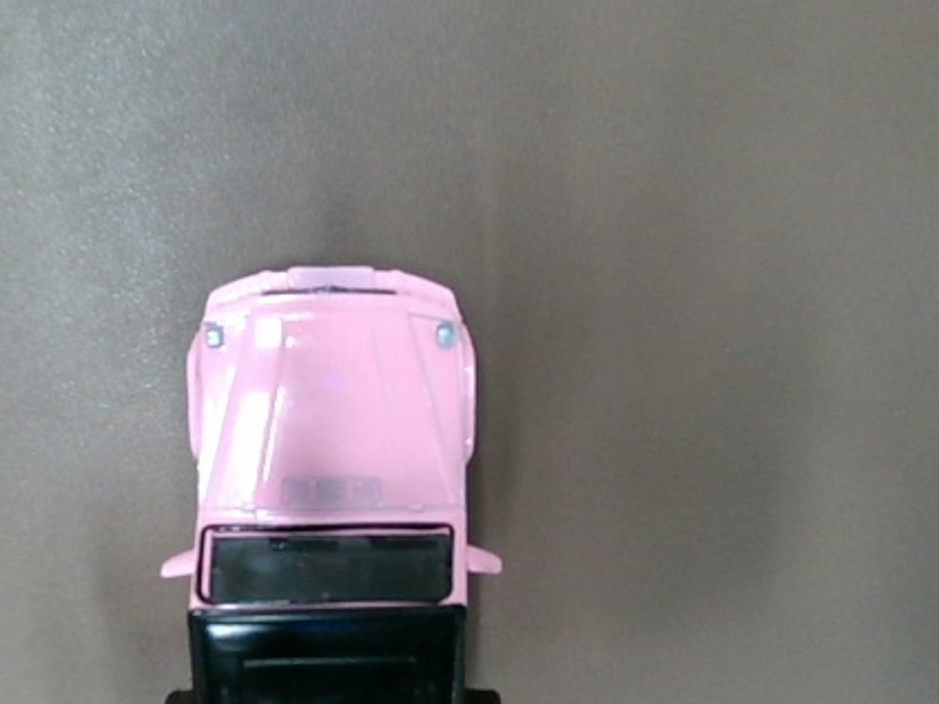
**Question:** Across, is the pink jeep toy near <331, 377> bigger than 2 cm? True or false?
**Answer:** true

